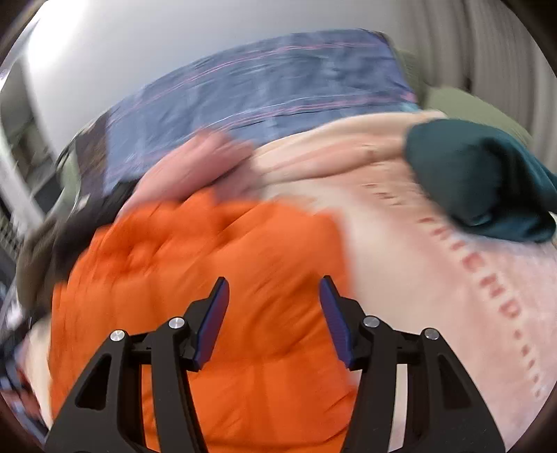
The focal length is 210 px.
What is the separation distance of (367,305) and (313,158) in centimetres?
36.1

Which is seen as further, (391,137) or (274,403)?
(391,137)

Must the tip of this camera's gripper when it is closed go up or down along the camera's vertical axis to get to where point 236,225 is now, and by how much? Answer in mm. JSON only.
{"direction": "up", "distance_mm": 38}

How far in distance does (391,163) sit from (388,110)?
501 millimetres

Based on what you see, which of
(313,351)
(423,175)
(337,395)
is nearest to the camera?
(337,395)

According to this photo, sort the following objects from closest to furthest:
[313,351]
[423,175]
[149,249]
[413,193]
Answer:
[313,351], [149,249], [423,175], [413,193]

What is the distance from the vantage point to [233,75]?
2.462ft

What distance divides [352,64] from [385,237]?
0.898 m

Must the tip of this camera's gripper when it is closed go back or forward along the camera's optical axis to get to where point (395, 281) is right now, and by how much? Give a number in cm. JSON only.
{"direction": "forward", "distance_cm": 4.3}

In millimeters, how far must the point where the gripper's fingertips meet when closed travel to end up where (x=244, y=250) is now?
47

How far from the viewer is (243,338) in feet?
0.459

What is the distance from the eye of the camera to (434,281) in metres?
0.156

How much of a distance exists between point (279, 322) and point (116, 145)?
1.179 meters

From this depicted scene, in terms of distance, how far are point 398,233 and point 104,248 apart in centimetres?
37.2

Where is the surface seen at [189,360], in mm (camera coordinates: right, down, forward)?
(-32, 49, 62)

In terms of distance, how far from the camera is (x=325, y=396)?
0.353 ft

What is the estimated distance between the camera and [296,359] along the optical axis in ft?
0.436

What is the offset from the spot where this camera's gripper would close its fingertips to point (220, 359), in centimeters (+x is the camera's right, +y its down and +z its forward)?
(-4.5, 6.8, 1.2)

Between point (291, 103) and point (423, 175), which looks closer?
point (423, 175)

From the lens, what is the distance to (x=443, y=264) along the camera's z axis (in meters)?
0.164

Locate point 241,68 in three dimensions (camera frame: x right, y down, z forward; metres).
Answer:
(-0.154, -0.692, 0.742)

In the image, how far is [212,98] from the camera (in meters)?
0.776

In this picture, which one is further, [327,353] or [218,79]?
[218,79]

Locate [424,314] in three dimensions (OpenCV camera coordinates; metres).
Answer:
(0.128, 0.075, 0.140)

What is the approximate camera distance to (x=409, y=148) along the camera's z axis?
0.329 metres

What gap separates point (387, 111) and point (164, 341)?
97.0cm

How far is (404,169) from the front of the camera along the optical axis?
39.0 centimetres
